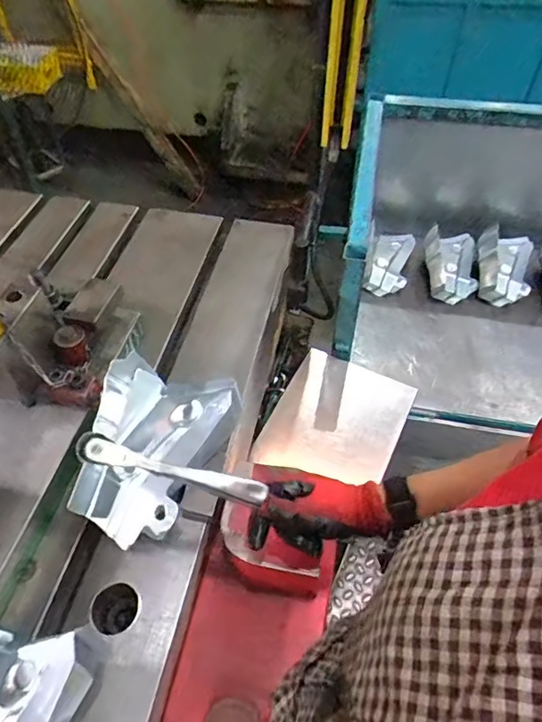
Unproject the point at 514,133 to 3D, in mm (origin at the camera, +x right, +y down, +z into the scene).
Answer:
(595, -556, 1214)

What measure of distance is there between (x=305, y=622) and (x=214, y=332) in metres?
0.471

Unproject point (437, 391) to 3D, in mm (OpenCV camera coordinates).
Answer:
(382, 71, 1141)

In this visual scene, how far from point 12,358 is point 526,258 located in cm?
126.9

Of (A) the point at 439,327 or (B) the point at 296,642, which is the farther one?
(A) the point at 439,327

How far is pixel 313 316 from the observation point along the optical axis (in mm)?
1118

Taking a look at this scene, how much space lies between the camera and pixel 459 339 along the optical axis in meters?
1.269

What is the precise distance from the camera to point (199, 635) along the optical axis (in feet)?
1.818

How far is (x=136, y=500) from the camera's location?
1.809 feet

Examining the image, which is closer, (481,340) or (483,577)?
(483,577)

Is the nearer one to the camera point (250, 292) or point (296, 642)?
point (296, 642)

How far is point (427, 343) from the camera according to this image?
49.47 inches

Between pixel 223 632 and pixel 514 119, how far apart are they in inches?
49.30

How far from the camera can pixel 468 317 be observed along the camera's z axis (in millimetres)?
1305

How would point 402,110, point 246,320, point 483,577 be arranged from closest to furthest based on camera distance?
point 483,577 → point 246,320 → point 402,110

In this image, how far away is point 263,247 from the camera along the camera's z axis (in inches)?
36.90

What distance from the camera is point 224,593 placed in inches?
22.87

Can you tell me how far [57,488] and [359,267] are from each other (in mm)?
589

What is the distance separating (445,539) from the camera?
0.880 feet

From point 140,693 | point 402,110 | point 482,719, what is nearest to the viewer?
point 482,719

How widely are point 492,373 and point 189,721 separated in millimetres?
983

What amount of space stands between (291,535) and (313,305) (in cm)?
65.0

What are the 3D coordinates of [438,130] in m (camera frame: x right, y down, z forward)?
(0.433, -0.596, 1.286)
